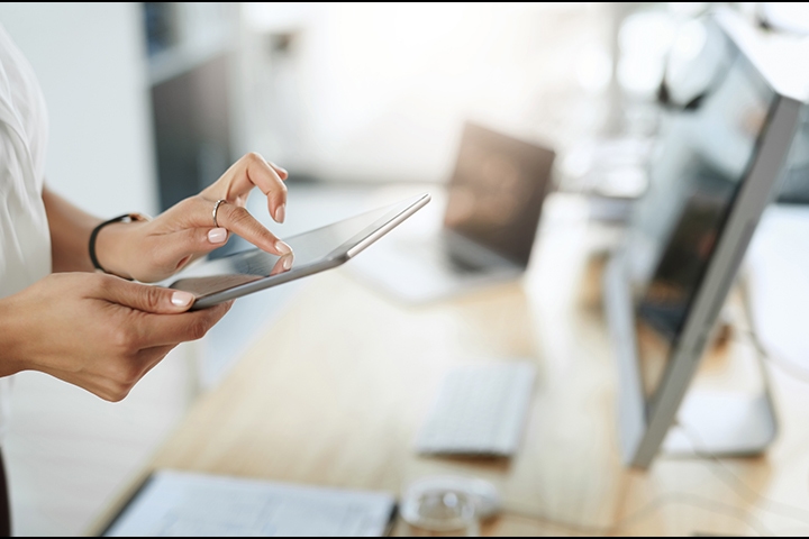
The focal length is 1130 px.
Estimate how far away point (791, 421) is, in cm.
126.8
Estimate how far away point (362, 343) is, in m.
1.47
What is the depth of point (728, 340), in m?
1.44
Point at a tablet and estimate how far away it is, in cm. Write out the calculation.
Position in the image: (303, 257)
Endpoints: (169, 286), (429, 199)
Span in the image = sqrt((429 - 169)**2 + (286 - 199)**2) = 274 px
Actual span ~ 22.1 cm
Depth = focal length * actual span / span in the image = 1130 * 22.1 / 274 = 91.1 cm
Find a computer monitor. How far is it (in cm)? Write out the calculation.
Position in the image: (698, 243)
Endpoints: (647, 465), (745, 27)
Span in the image = sqrt((745 - 647)**2 + (465 - 27)**2) = 449 px
Actual span ~ 46.3 cm
Depth = focal length * actual span / span in the image = 1130 * 46.3 / 449 = 116.5 cm
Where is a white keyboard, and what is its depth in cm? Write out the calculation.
Position in the image: (479, 410)
Endpoints: (420, 453), (535, 371)
Span in the image = sqrt((535 - 420)**2 + (453 - 371)**2) = 141 px
Actual span ~ 16.1 cm
Depth = focal length * actual span / span in the image = 1130 * 16.1 / 141 = 129.0 cm
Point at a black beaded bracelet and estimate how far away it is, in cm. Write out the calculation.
Position in the image: (103, 225)
Endpoints: (90, 259), (130, 213)
Span in the image = sqrt((130 - 90)**2 + (259 - 213)**2) = 61 px
Actual span ~ 6.0 cm
Depth = focal length * actual span / span in the image = 1130 * 6.0 / 61 = 111.1 cm
